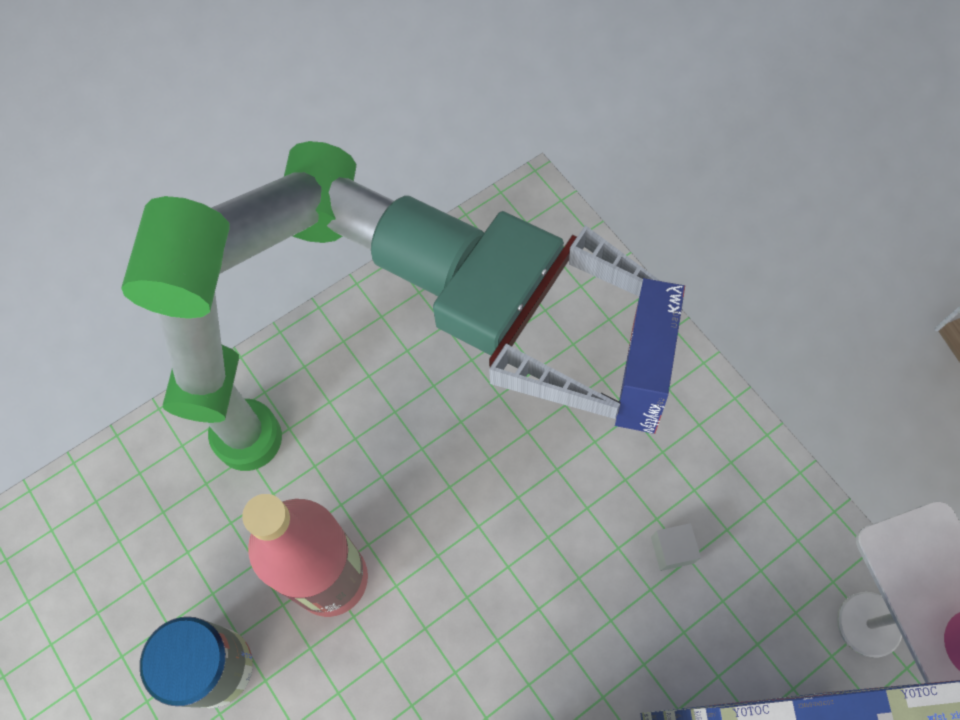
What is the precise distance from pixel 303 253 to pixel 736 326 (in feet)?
3.06

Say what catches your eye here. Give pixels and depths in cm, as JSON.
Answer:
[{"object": "bottle", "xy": [304, 554], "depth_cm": 71.2}, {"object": "can", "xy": [195, 664], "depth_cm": 79.1}]

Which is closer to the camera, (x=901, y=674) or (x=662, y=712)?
(x=662, y=712)

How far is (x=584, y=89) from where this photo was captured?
2148mm

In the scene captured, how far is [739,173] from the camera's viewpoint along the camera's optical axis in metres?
2.06

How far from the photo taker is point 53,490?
960 millimetres

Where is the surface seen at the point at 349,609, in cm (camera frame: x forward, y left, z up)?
(91.1, 12.9, -24.7)

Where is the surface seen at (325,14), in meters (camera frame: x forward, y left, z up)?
(2.232, 0.374, 0.837)

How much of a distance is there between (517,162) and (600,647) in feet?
4.53

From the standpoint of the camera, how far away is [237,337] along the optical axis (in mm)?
1921

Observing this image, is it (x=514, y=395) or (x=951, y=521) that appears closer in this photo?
(x=951, y=521)

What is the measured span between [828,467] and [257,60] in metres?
1.57

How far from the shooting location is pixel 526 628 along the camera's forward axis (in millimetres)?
907

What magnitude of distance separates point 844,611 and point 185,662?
2.038ft

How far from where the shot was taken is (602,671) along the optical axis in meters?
0.89

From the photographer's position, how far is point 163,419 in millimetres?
988

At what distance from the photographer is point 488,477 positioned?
0.96m

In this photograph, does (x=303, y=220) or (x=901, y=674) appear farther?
(x=901, y=674)
